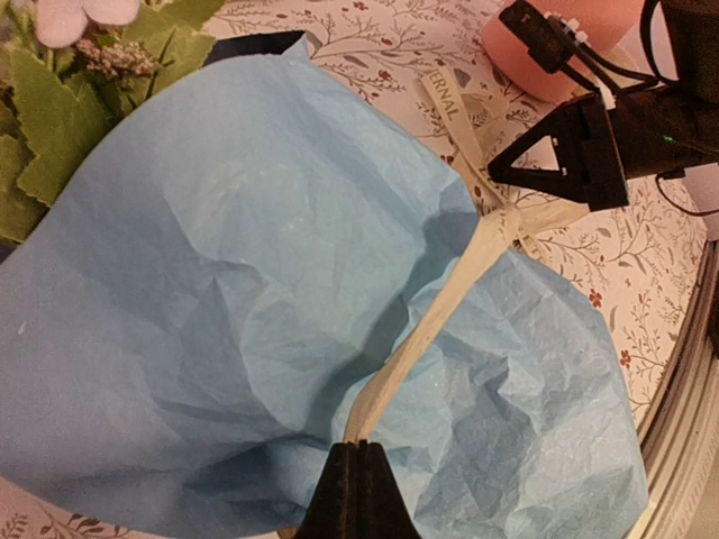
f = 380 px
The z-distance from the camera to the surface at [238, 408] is 0.09 meters.
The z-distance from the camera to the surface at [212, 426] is 0.09 meters.
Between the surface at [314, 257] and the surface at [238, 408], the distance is 0.04 meters.
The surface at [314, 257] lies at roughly 0.10 meters from the camera.
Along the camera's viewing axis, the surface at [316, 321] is 0.10 meters out.
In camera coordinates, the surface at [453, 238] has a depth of 0.15 meters.
